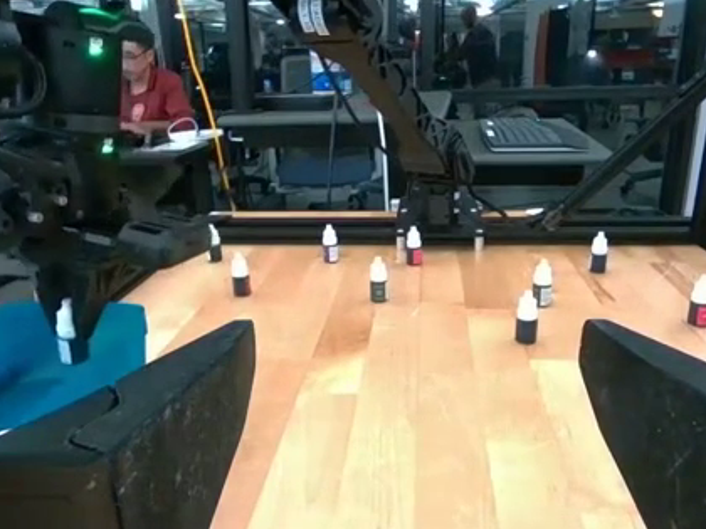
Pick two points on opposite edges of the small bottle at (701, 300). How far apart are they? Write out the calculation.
True size ≈ 5.0 cm
Edge pixels: (698, 327), (704, 275)
Apparent size = √((704 − 698)² + (327 − 275)²) = 52 px
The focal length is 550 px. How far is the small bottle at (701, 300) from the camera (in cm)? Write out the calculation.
Depth = focal length × true size ÷ apparent size = 550 × 5.0 ÷ 52 = 52.9 cm
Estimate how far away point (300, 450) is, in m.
0.364
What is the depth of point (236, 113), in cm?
113.7
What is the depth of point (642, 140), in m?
0.708
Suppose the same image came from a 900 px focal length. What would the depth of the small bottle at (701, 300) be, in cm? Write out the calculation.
Depth = focal length × true size ÷ apparent size = 900 × 5.0 ÷ 52 = 86.5 cm
